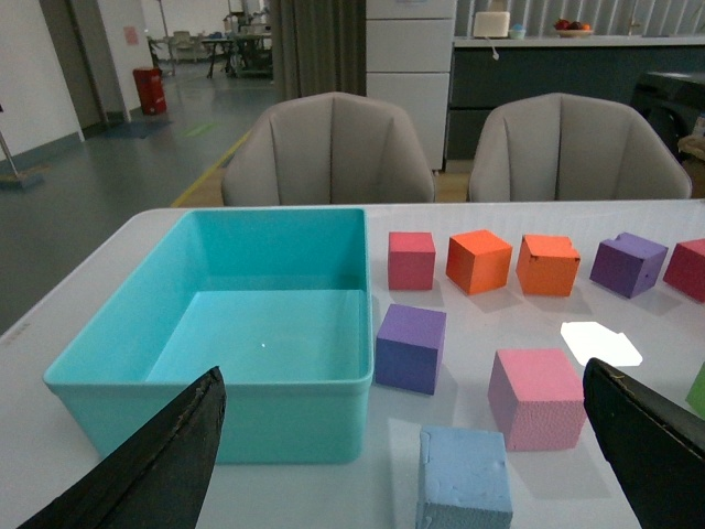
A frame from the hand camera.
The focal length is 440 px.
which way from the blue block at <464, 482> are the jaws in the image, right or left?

Left.

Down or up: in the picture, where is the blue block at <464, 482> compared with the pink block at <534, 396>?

Down.

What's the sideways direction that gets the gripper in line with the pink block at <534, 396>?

Right.

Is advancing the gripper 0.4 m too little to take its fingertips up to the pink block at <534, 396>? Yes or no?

No.

